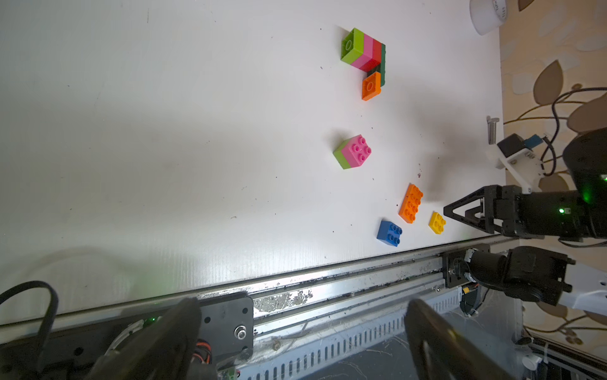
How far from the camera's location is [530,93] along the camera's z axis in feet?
2.044

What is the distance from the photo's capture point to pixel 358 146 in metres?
0.299

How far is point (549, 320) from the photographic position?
57.9cm

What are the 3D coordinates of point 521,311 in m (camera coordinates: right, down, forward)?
(0.642, 0.332, 0.614)

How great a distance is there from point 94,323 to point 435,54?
678mm

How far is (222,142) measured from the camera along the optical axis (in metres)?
0.250

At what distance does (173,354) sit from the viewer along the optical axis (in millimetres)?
80

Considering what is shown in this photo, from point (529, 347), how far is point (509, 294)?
1.244 feet

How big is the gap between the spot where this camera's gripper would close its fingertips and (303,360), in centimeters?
25.0

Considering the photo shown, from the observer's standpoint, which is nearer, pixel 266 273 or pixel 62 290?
pixel 62 290

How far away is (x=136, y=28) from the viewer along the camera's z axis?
8.50 inches

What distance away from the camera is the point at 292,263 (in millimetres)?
286

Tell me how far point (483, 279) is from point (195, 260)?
1.778 ft

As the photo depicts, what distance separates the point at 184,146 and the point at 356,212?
0.843 ft

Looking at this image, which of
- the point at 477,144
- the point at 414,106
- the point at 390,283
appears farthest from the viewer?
the point at 477,144

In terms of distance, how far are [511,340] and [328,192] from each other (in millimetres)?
707

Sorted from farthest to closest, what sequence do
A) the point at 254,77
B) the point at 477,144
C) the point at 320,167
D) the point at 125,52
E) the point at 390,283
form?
the point at 477,144 > the point at 390,283 > the point at 320,167 > the point at 254,77 > the point at 125,52

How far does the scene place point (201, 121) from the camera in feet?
0.790

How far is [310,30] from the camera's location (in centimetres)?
31.4

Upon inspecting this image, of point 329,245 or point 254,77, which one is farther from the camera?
point 329,245

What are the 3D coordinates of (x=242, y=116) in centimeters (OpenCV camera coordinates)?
(-7.4, -8.4, 26.2)

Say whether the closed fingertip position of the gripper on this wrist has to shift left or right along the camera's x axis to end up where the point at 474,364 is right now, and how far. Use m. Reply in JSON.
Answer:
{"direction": "right", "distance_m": 0.049}

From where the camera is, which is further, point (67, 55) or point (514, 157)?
point (514, 157)

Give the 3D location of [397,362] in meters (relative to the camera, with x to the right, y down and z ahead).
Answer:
(0.166, 0.281, 0.365)

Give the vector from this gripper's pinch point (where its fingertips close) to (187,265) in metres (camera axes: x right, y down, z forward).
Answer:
(-0.124, 0.027, 0.134)

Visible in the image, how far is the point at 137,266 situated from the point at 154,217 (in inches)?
1.86

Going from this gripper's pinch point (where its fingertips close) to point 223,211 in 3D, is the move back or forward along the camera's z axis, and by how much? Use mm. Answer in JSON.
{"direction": "forward", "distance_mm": 153}
